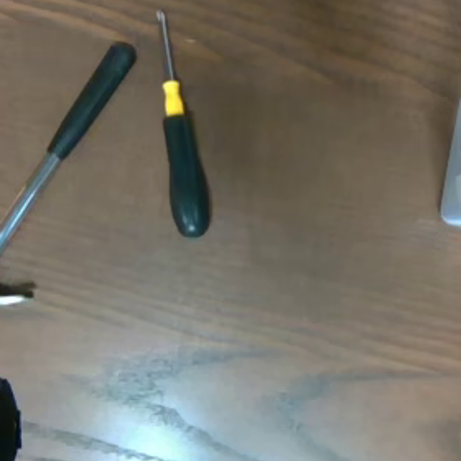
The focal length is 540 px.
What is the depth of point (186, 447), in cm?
33.2
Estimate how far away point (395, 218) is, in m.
0.357
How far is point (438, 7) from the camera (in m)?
0.371
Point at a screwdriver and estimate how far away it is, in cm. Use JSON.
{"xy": [190, 198], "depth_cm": 33.0}
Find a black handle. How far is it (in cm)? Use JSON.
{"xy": [121, 56], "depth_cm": 33.9}
